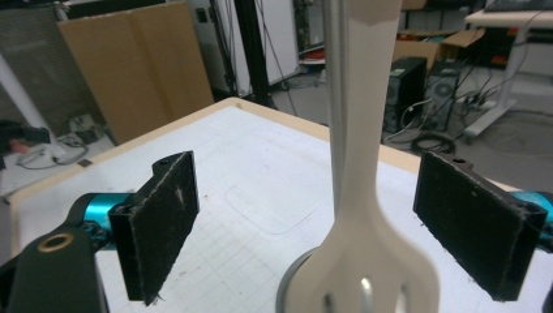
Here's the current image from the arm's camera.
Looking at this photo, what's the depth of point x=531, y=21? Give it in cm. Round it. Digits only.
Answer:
106
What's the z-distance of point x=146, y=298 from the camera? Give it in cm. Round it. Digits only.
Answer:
7
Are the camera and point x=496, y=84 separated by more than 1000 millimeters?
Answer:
yes
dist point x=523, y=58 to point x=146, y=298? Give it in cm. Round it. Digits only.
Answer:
194
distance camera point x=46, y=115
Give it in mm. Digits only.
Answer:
2104
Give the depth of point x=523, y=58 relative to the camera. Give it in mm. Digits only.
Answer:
1426
